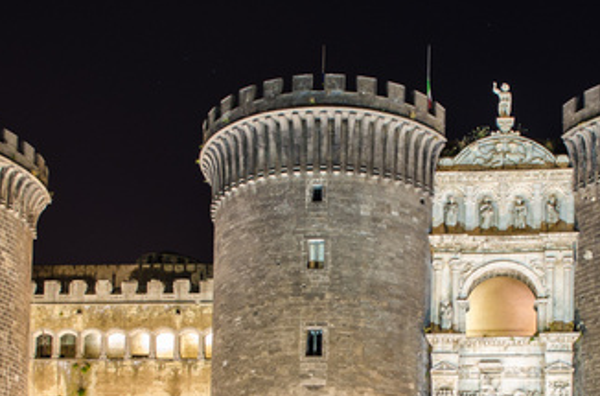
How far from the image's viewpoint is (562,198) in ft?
161

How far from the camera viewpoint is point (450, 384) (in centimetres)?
4766

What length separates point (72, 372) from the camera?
5411 cm

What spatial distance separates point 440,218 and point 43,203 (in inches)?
619

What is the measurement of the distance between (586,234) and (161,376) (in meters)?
17.5

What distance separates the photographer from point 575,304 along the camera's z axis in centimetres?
4760

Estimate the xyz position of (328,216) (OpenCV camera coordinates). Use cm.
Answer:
(98, 63, 4732)

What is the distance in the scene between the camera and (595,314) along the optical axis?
4644 cm

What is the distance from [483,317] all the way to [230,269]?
10.1 meters

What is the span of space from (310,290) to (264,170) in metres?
4.79

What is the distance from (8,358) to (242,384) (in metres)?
9.16

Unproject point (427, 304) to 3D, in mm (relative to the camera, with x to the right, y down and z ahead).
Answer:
(4518, 3767, 48742)

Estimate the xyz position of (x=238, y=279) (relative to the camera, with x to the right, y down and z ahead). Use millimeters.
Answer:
(-2147, 2829, 48483)

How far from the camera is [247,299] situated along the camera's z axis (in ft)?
157

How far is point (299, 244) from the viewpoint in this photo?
47225mm

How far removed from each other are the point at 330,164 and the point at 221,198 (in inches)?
190

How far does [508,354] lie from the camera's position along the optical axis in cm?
4851

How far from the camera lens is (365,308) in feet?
153
